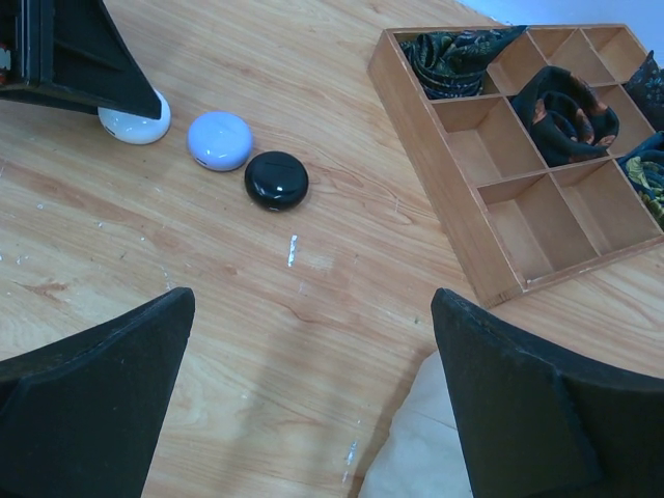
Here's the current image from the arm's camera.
Along the camera's viewing axis, the beige cloth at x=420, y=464 is 23.0 centimeters out.
For the fingers to line up with the beige cloth, the hand should shift 5.9 centimeters right.
